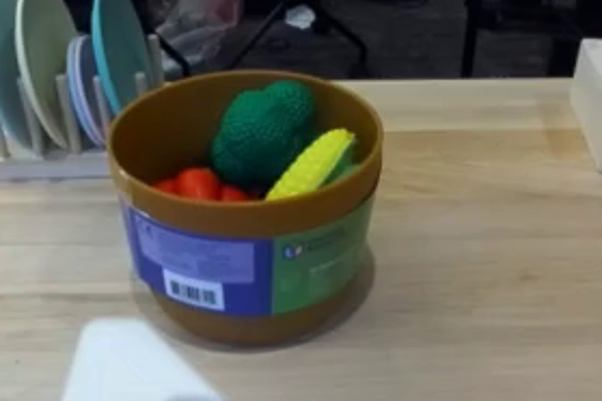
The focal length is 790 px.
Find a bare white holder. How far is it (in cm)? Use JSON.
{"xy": [76, 162], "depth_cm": 54.3}
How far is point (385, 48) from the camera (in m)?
2.874
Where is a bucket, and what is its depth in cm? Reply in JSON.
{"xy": [249, 264], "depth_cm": 36.7}
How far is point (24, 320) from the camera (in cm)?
43.2
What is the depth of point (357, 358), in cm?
40.4
